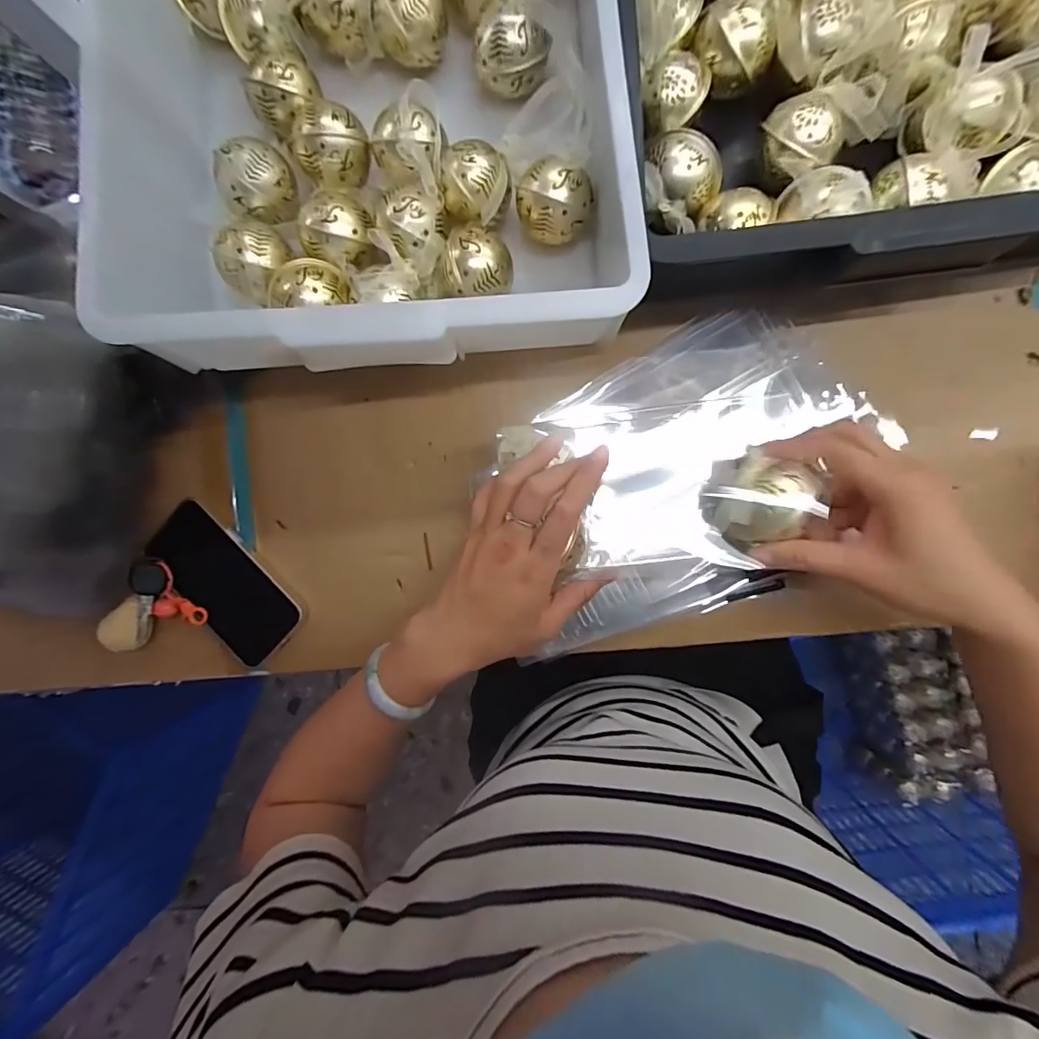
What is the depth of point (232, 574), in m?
0.40
